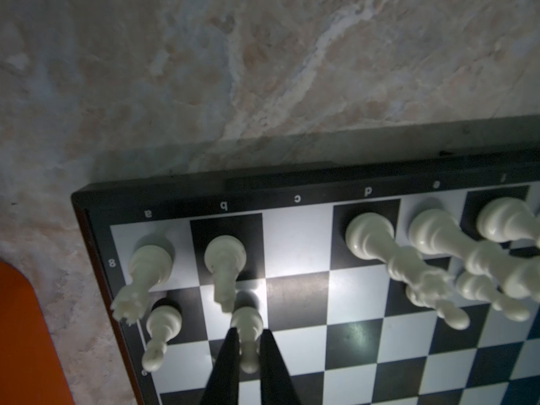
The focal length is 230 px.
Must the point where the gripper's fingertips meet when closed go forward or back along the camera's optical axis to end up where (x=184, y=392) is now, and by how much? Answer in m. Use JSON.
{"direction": "forward", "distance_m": 0.030}

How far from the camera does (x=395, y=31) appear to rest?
10.5 cm

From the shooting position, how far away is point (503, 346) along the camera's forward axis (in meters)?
0.153

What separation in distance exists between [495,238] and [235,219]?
12.0 centimetres

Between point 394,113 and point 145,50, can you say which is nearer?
point 145,50

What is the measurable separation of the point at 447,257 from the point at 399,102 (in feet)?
0.249

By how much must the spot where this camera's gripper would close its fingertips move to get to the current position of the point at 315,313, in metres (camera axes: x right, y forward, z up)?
(0.034, 0.028, -0.001)

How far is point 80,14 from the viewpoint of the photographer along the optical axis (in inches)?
3.20

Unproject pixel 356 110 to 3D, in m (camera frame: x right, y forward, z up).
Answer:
(0.039, 0.111, 0.040)

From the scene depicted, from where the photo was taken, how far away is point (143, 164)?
10.0 cm

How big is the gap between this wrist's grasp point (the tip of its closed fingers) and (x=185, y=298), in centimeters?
3.4

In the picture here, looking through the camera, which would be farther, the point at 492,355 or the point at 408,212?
the point at 492,355

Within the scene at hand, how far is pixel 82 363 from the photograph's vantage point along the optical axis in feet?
0.406

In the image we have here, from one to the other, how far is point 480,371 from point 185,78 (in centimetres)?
23.4

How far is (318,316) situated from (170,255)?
81 mm

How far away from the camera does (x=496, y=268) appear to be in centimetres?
8.4

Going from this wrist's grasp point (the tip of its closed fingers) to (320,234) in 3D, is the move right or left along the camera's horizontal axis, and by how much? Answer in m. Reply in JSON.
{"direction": "right", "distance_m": 0.033}

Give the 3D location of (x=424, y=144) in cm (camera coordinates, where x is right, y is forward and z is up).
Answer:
(7.6, 12.2, 2.7)

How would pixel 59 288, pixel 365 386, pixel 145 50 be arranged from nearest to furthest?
pixel 145 50 < pixel 59 288 < pixel 365 386

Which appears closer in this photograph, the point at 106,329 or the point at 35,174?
the point at 35,174

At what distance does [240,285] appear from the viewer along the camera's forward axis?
10.8 cm

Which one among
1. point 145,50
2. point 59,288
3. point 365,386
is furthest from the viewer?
point 365,386

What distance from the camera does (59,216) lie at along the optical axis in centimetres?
9.9

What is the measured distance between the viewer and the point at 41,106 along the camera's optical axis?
0.086 metres

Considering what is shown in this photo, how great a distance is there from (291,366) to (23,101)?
0.175m

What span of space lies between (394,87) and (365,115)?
16mm

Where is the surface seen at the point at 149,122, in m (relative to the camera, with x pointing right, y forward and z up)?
(-0.053, 0.096, 0.033)
